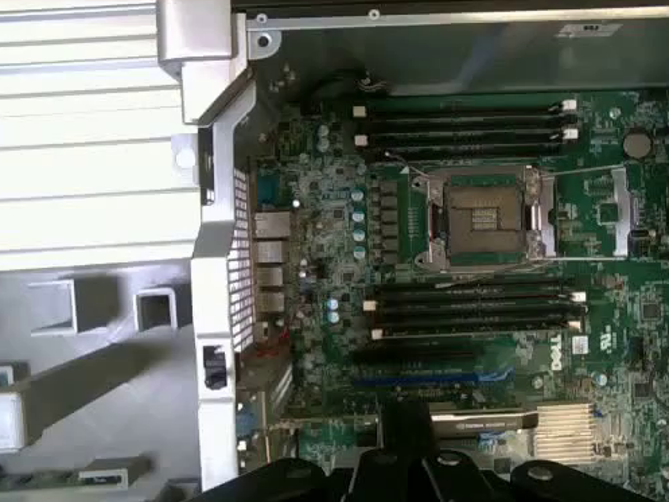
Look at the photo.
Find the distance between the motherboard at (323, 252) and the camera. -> 39.0 cm
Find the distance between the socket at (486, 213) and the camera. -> 37.8 cm
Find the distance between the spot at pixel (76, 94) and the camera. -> 41.5 cm
